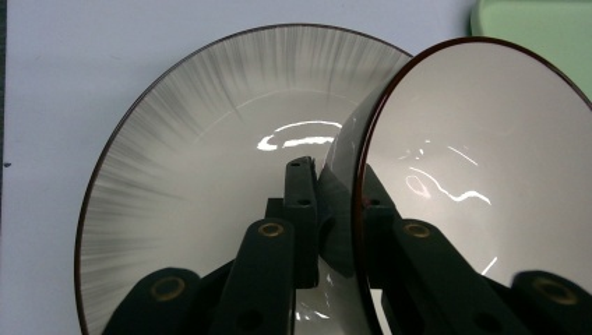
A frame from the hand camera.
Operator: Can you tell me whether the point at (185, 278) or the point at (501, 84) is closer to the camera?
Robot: The point at (185, 278) is closer.
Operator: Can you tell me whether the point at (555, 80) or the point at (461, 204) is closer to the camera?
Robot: The point at (555, 80) is closer.
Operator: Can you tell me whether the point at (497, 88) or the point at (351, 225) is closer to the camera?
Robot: The point at (351, 225) is closer.
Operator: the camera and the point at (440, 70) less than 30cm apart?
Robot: yes
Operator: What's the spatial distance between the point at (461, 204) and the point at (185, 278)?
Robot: ~17.2cm
